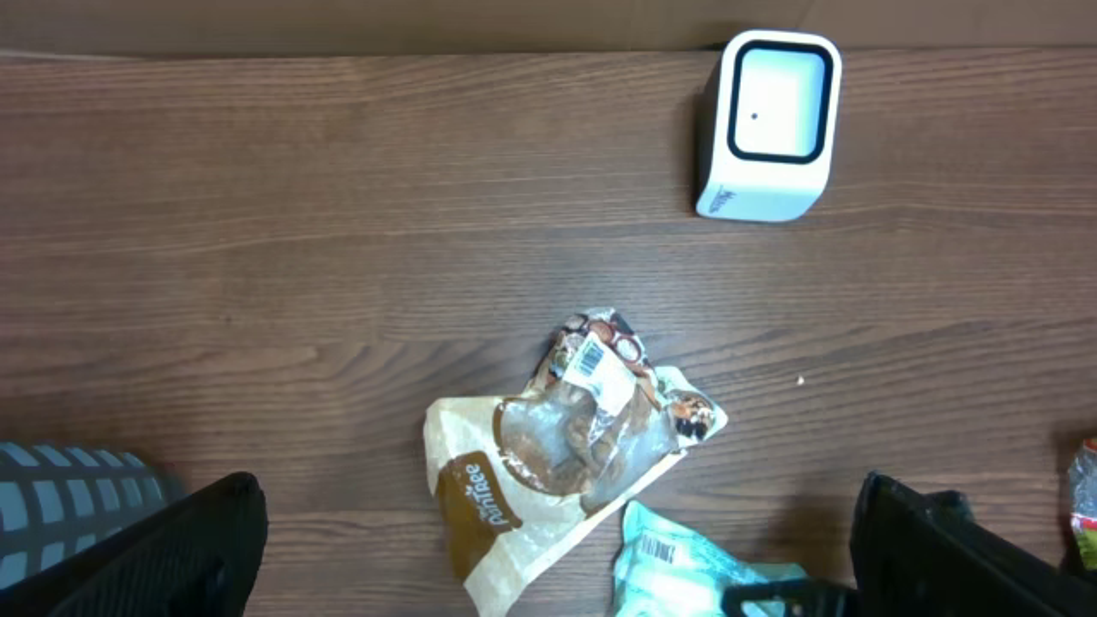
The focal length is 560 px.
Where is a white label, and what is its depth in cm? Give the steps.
Position in the image: (600, 374)
Endpoints: (576, 354), (630, 397)
Span in the image = √((630 - 576)² + (397 - 354)²) = 69 px
True span ≈ 4.9 cm
Depth = focal length × true span / span in the image = 560 × 4.9 / 69 = 39.8 cm
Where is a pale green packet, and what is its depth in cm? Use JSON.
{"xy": [676, 571], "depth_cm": 38.0}
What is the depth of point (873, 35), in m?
0.489
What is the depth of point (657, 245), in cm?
45.7
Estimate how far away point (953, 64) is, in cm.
50.3
